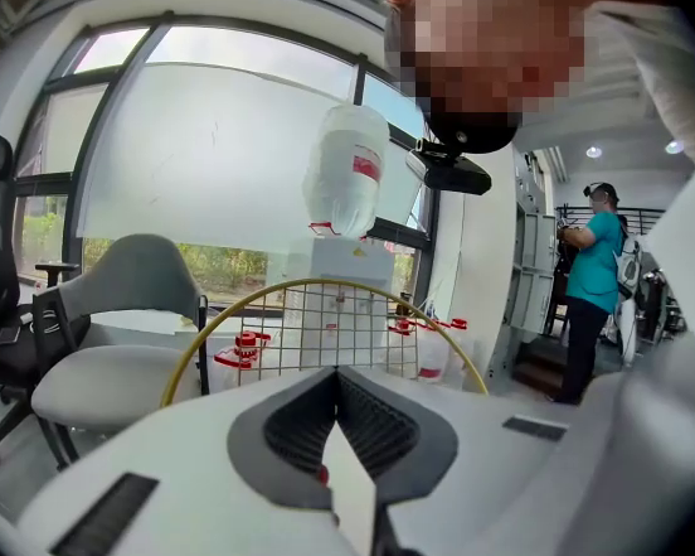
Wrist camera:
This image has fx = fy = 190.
Q1. What's the camera depth reading for the surface at (244, 228)? Tell me briefly.
A1. It's about 98.9 cm away.

Q2. How far is the surface at (343, 269) located from the surface at (453, 237)? Tell me briefly.
A2. Straight line: 129.2 cm.

Q3. I want the one farther from the camera, the surface at (435, 301) or the surface at (345, 121). Tell me briefly.
A3. My answer is the surface at (435, 301).

Q4. whether the surface at (343, 269) is farther from the viewer than the surface at (453, 237)
A4. no

